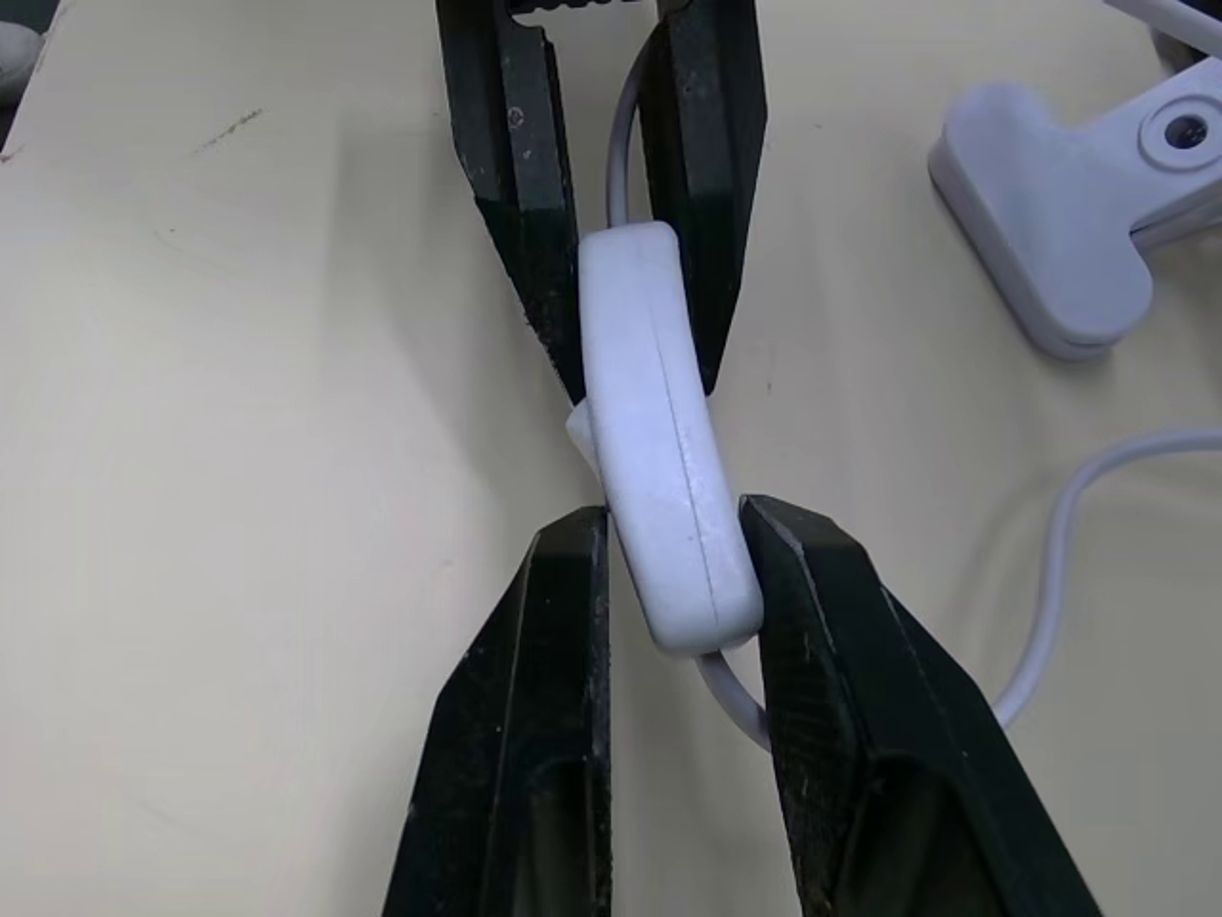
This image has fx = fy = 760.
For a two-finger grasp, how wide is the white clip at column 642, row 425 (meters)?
About 0.016 m, judging by the image.
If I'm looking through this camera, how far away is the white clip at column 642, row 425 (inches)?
Somewhere near 3.6 in.
